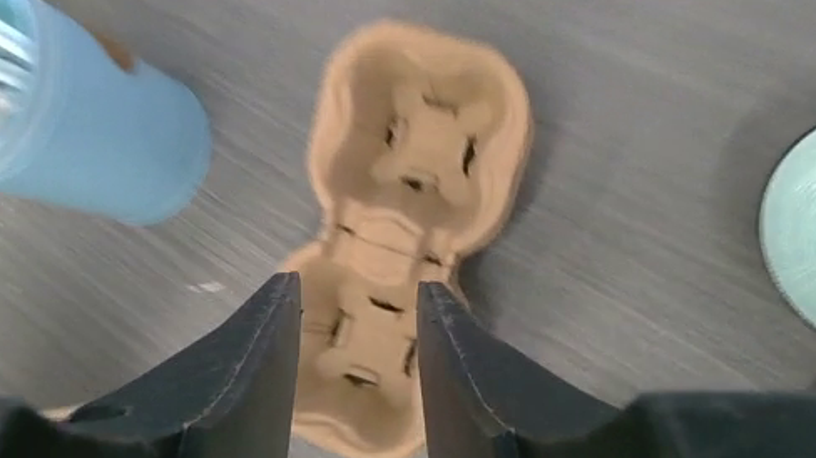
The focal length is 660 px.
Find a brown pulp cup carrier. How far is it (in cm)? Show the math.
Position in the image: (408, 211)
Endpoints: (333, 452), (446, 36)
Size in the image = sqrt((446 - 333)**2 + (452 - 36)**2) = 431 px
Physical size ~ 21.0 cm
Depth = focal length * physical size / size in the image = 660 * 21.0 / 431 = 32.2 cm
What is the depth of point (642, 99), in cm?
36.0
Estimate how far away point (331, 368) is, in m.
0.37
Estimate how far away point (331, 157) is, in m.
0.34
